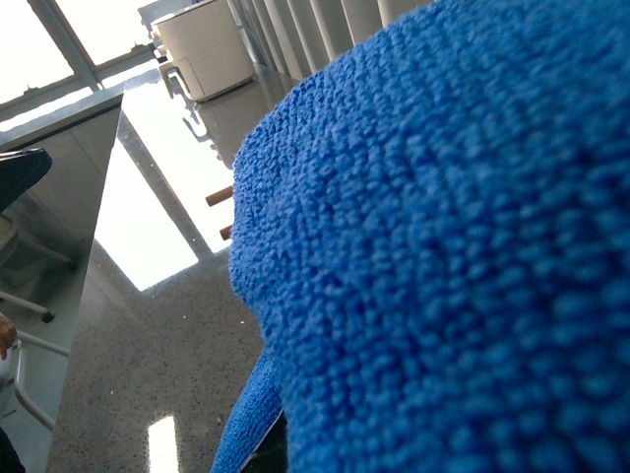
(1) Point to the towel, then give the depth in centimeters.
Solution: <443, 246>, 6 centimeters
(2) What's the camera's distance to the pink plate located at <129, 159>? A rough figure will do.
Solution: Not in this picture
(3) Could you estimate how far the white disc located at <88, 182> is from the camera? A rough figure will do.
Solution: No white disc visible
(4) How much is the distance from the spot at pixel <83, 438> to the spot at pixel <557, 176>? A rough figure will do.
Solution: 43 centimeters
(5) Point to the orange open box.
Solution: Not found
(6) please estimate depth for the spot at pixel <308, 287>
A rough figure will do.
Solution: 7 centimeters
